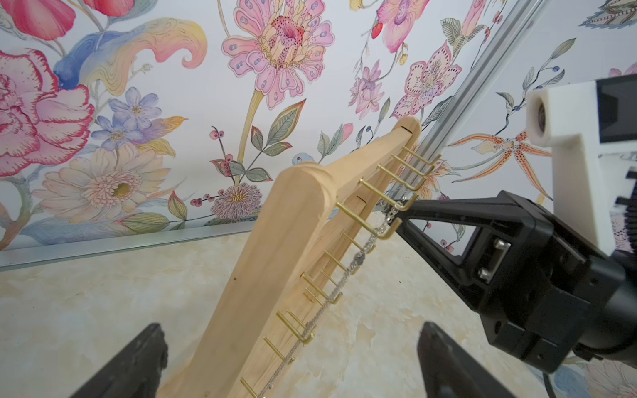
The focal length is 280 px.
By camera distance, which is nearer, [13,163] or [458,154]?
[13,163]

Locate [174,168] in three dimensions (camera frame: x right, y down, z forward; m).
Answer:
(-0.191, -0.037, 0.352)

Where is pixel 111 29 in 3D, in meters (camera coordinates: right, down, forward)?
(-0.187, -0.143, 0.227)

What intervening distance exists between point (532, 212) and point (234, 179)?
0.358 metres

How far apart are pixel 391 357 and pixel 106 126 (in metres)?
0.462

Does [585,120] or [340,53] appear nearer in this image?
[585,120]

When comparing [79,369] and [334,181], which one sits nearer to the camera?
[334,181]

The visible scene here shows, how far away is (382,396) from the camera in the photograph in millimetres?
380

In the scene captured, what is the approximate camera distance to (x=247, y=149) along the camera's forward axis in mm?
400

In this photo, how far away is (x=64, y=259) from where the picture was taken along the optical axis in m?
0.310

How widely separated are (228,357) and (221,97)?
27.0 cm

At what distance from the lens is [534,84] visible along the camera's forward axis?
1.907 feet

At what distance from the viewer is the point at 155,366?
8.8cm

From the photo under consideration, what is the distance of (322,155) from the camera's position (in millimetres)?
518

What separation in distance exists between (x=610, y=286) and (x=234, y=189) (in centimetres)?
40.3

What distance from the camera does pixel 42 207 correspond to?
290 mm

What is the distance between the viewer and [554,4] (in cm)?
55.1
